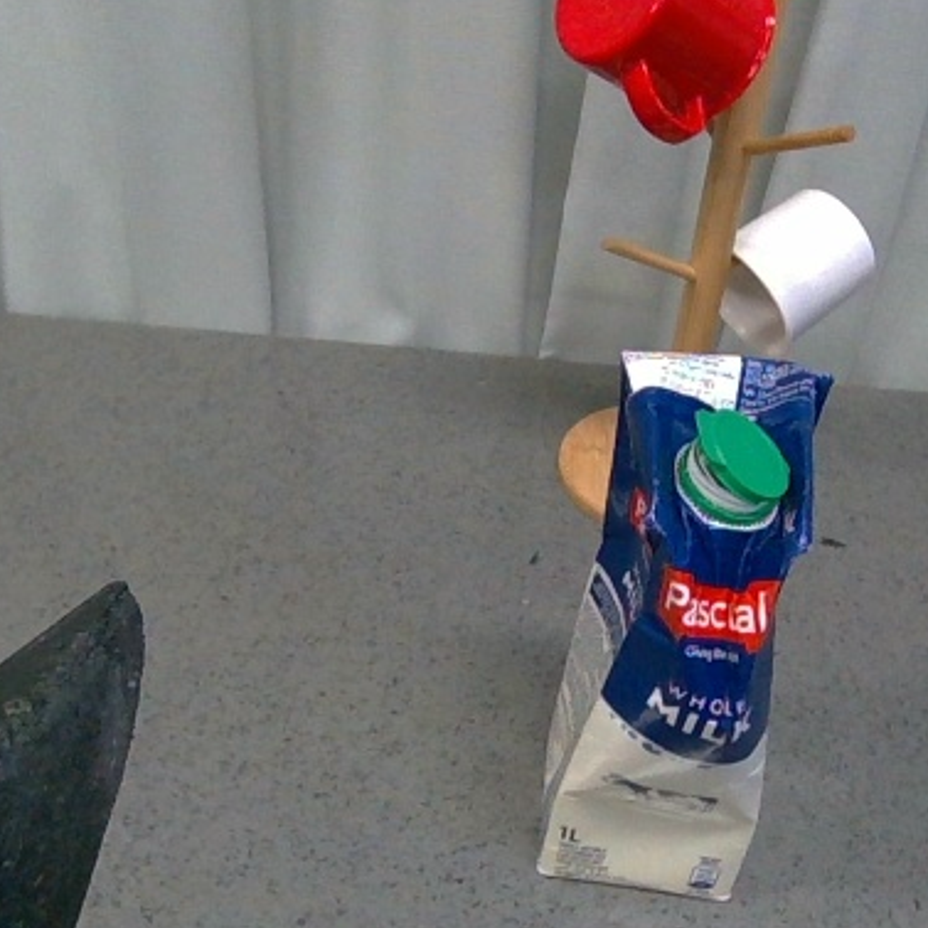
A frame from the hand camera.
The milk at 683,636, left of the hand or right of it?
Right
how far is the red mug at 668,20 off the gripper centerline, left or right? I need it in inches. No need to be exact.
3 in to the right
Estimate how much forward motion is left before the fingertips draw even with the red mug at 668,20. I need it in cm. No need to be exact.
35 cm
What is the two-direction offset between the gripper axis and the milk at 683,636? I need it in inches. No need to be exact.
2 in to the right / 5 in down
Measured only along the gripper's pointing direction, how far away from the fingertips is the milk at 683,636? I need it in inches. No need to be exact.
5 in
